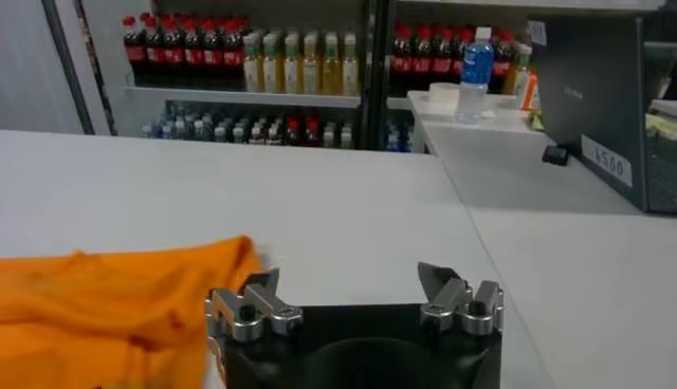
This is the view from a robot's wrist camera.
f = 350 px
Question: For the surface at [80, 94] and the surface at [52, 270], how much farther from the camera is the first? A rough figure will do. Spell it out.
Answer: one hundred fifty-seven centimetres

Question: Can you tell me whether the shirt near [107, 308] or the surface at [282, 128] is closer to the camera?
Answer: the shirt near [107, 308]

Question: Depth of the surface at [362, 67] from the viewer? A rough figure will do. Spell it out.
Answer: one hundred twenty-one centimetres

